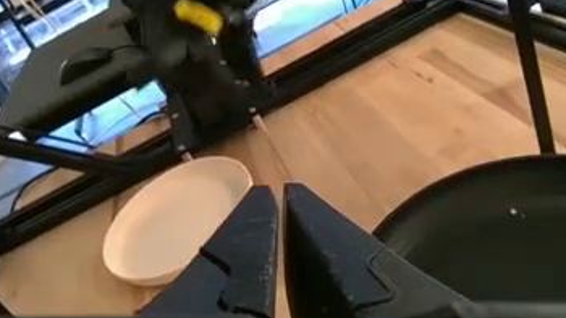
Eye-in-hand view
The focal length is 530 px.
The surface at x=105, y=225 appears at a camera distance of 65.7 cm.
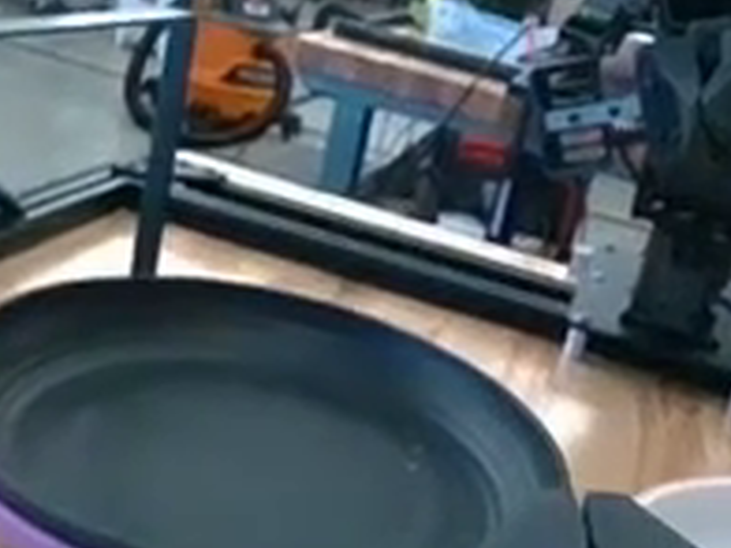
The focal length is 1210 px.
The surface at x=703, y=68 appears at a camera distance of 56.2 cm.
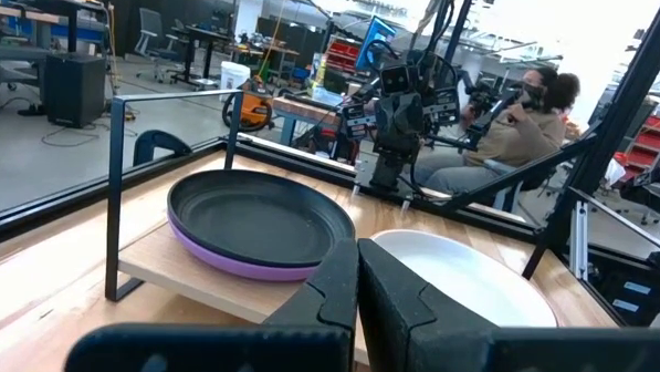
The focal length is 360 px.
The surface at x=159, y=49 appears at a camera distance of 475.1 cm.
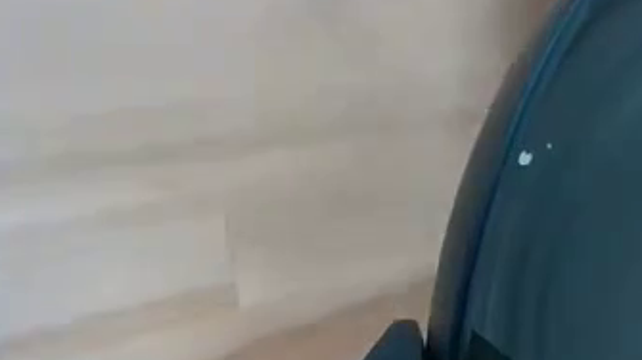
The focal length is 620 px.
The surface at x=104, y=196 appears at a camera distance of 24.9 cm.
